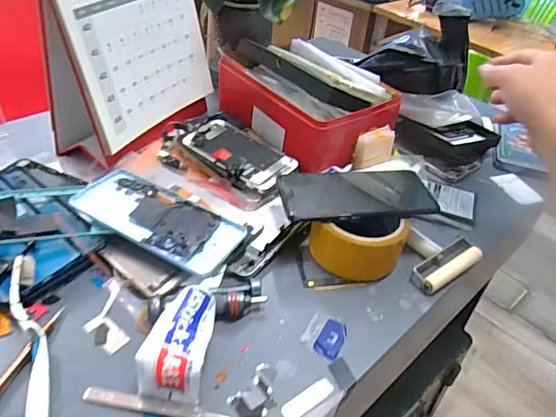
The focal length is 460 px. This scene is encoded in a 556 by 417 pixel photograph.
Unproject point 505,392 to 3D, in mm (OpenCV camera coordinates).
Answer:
(586, 475, 1198)

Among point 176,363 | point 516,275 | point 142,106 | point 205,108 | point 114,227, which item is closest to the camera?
point 176,363

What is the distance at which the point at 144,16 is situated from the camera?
0.538 metres

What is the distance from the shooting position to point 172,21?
0.574 meters

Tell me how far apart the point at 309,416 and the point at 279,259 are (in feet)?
0.535

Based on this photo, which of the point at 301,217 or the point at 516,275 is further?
the point at 516,275

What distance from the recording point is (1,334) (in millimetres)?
376

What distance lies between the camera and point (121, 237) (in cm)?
43.6

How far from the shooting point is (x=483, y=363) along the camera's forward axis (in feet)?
4.118

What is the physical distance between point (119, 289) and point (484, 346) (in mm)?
1168

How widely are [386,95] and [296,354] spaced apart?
0.371 metres

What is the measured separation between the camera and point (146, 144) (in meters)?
0.568

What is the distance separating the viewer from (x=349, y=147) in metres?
0.573

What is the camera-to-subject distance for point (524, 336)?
1.326 metres

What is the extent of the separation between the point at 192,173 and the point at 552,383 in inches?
45.97

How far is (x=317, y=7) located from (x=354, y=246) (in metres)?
1.171

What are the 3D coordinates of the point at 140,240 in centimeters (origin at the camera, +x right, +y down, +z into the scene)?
(-12.4, 2.9, 41.9)

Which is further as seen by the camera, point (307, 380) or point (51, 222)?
point (51, 222)

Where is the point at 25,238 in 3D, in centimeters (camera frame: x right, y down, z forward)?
(-23.2, 2.7, 42.8)

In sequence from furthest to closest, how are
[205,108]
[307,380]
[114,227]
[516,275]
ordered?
[516,275] > [205,108] > [114,227] > [307,380]

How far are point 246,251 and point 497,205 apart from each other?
34.6 centimetres

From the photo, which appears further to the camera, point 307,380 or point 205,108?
point 205,108

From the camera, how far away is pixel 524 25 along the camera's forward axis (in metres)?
1.210
